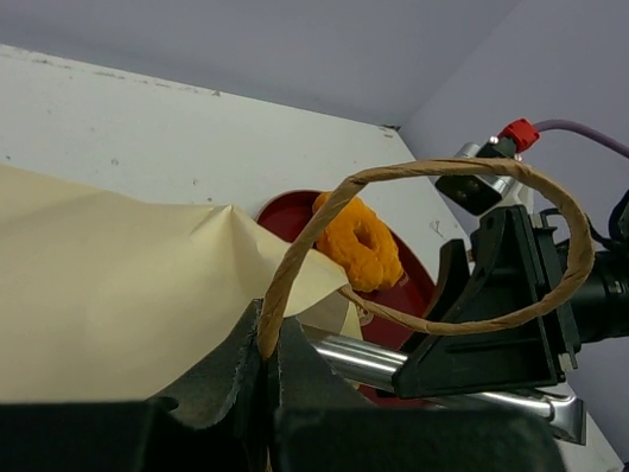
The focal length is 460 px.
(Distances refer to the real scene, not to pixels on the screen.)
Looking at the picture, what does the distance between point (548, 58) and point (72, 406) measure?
949 mm

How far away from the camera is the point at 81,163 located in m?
0.452

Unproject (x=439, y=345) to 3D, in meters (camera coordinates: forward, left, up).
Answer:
(0.254, -0.068, -0.060)

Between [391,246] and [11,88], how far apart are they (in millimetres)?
467

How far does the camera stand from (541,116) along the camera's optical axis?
0.824 m

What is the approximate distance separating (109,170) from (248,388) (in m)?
0.443

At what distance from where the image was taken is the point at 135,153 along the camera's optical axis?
50.4 cm

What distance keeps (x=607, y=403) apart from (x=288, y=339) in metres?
0.847

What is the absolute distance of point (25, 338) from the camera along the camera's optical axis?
0.790 ft

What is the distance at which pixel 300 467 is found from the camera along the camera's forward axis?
31 mm

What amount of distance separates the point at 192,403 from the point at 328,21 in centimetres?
72.0

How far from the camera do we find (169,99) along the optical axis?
0.598 metres

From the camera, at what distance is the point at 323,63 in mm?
768

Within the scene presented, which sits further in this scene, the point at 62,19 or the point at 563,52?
the point at 563,52

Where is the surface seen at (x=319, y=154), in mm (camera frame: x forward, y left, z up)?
(737, -8, 129)

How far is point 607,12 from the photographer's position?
2.459 feet

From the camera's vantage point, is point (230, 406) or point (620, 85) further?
point (620, 85)

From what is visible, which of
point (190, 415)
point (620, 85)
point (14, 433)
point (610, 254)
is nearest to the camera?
point (14, 433)

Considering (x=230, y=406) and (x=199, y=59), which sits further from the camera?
(x=199, y=59)

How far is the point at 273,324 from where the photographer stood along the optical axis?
116 mm

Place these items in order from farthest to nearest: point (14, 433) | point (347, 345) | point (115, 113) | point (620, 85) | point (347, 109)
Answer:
point (347, 109), point (620, 85), point (115, 113), point (347, 345), point (14, 433)

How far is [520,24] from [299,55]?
0.431m

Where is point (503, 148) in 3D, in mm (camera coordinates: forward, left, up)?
(301, -122, 56)
